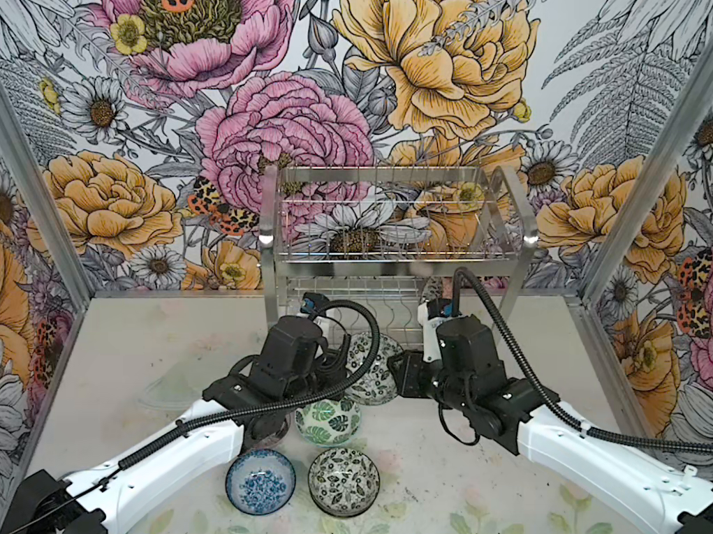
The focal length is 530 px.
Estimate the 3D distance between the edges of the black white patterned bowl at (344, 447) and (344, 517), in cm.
11.4
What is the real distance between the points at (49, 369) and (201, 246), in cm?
41.2
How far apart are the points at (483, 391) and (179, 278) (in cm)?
81.3
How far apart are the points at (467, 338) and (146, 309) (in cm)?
81.0
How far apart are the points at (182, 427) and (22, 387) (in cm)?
64.1
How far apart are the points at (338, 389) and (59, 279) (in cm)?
84.3
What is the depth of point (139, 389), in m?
1.057
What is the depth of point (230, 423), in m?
0.562
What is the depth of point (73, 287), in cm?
120.2
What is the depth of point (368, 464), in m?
0.888
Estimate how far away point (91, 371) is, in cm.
108.9
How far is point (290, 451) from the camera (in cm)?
97.5
